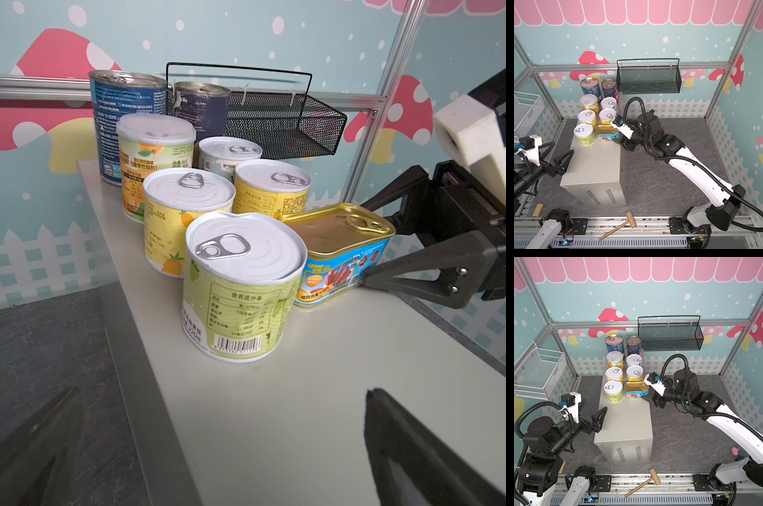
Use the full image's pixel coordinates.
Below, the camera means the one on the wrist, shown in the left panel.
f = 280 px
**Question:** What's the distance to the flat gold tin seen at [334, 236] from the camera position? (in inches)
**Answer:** 9 in

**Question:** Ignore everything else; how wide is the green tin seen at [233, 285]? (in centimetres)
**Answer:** 7 cm

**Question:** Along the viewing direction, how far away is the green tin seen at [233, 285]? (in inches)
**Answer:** 6 in

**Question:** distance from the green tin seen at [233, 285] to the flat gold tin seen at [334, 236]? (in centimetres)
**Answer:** 11 cm

